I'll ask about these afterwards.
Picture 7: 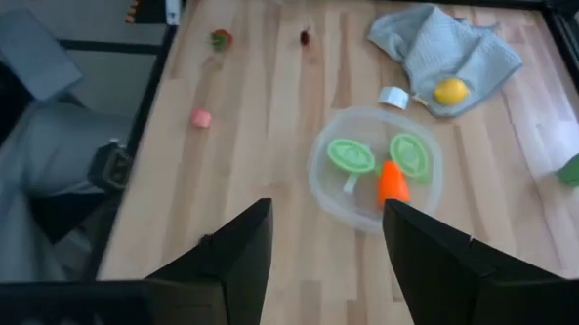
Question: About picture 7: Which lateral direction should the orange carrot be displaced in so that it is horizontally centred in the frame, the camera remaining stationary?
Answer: left

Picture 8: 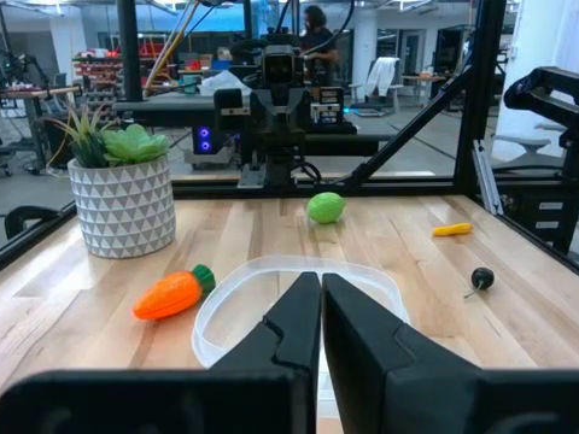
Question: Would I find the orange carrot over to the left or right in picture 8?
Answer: left

